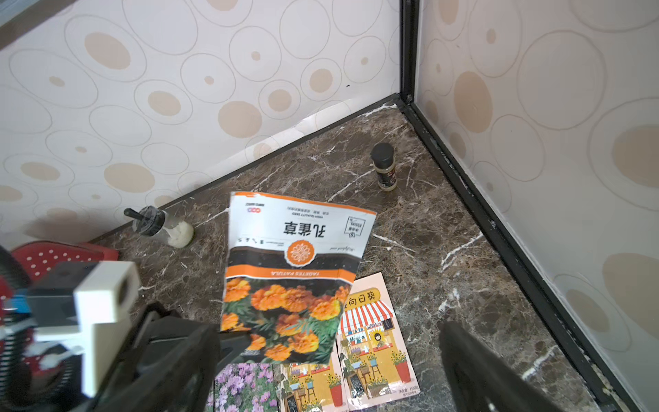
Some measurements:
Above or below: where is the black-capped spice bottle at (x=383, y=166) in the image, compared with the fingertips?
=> Above
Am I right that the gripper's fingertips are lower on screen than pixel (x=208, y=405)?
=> No
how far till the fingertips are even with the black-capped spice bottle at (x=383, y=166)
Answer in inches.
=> Around 13.5 inches
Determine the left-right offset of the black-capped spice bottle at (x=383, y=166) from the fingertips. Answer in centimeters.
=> Right 9.8 centimeters
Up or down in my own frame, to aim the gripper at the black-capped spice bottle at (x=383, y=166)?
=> Down
